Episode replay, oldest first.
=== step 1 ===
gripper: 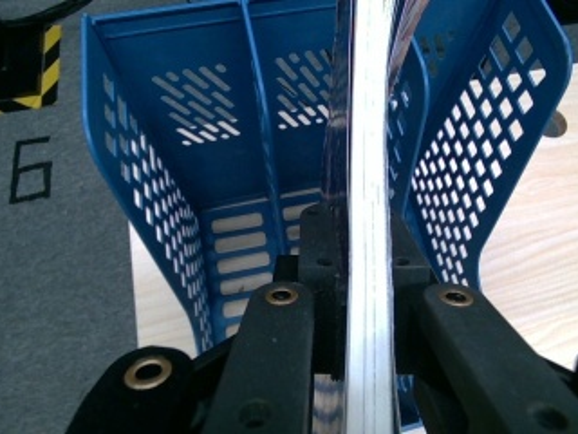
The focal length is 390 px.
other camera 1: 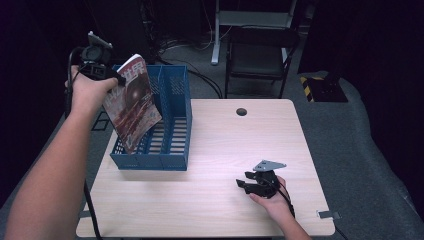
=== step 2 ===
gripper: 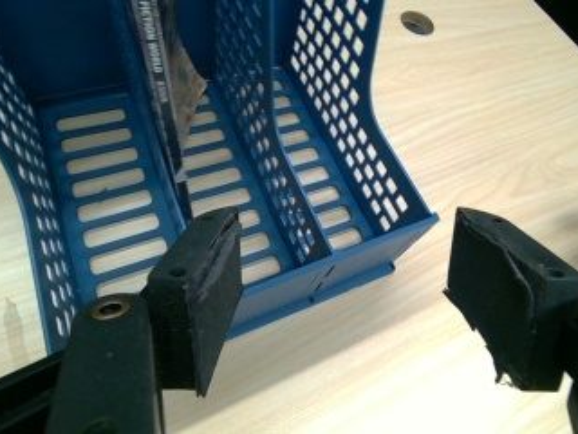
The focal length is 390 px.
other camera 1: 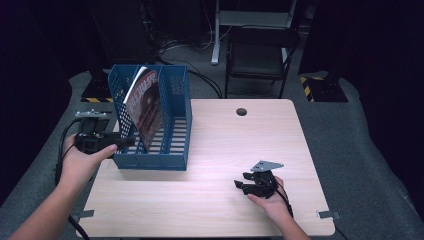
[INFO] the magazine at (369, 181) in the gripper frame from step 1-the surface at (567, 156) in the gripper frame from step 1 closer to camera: magazine at (369, 181) in the gripper frame from step 1
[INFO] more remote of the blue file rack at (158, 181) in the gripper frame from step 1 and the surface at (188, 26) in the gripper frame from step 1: blue file rack at (158, 181) in the gripper frame from step 1
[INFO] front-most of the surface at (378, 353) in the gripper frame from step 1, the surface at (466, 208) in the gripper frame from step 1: surface at (378, 353) in the gripper frame from step 1
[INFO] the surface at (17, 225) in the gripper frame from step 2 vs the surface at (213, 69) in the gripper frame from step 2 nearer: surface at (17, 225) in the gripper frame from step 2
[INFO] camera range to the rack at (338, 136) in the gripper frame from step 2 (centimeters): 37.3
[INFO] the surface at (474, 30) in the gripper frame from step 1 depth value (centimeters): 26.5
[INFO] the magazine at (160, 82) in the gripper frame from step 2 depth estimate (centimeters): 16.1
